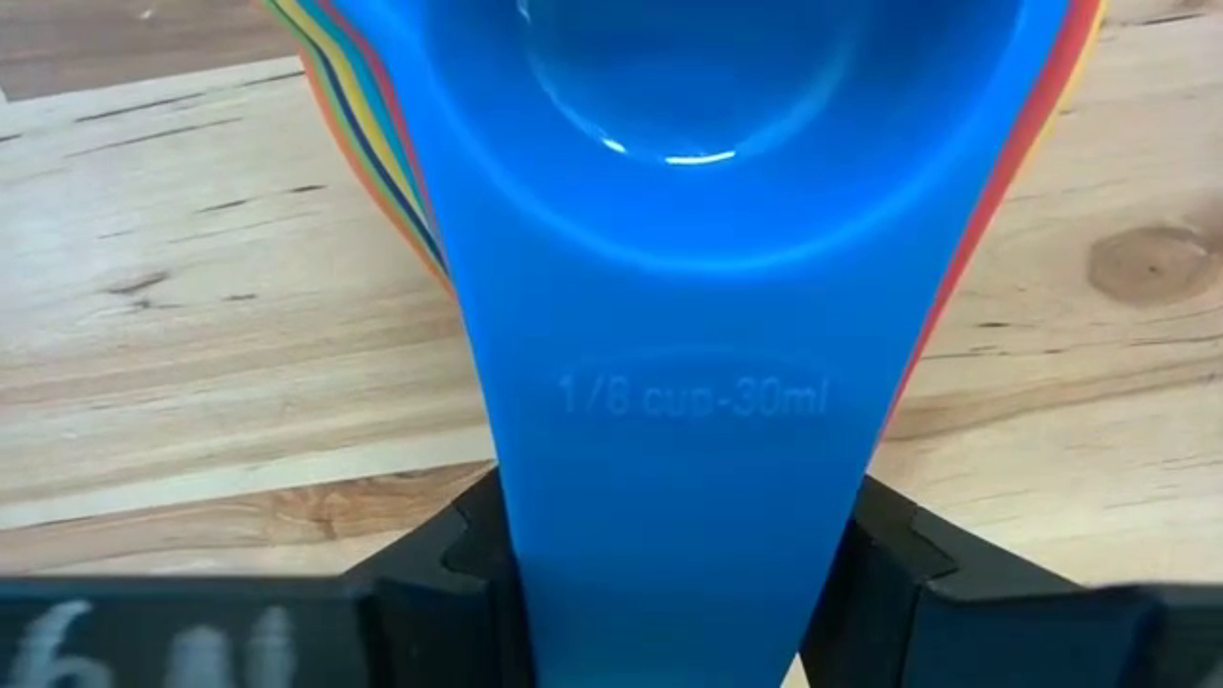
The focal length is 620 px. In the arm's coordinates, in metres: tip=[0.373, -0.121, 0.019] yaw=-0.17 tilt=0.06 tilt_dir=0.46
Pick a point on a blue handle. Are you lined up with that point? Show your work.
Blue handle: at (708, 163)
Spot straight below the gripper: (672, 456)
Error right in the image ≈ -0.003 m
Error up in the image ≈ 0.050 m
Image right, in the arm's axes = (cos(yaw), sin(yaw)) = (cos(-0.17), sin(-0.17)) = (0.986, -0.169)
Image up, in the arm's axes = (-sin(yaw), cos(yaw)) = (0.169, 0.986)
Move = error right × image right + error up × image up = -0.003 × (0.986, -0.169) + 0.050 × (0.169, 0.986) = (0.005, 0.050) m
New position = tip + move = (0.373, -0.121) + (0.005, 0.050) = (0.378, -0.071) m
Length of the move = √(0.005² + 0.050²) = 0.050 m
Lined up (within 0.02 m)? 0.050 ≥ 0.02, so no
